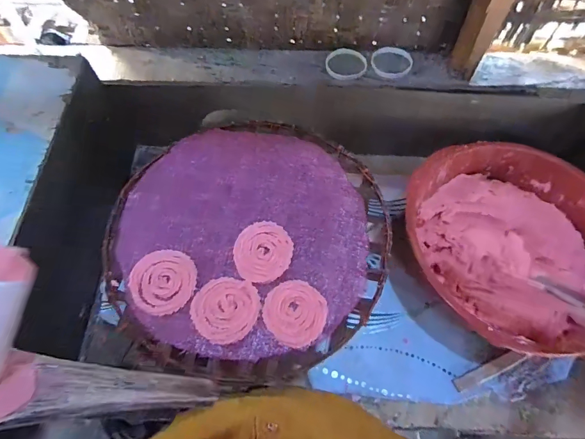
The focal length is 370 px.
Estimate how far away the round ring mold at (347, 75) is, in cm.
82.1
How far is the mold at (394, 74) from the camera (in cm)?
82.5
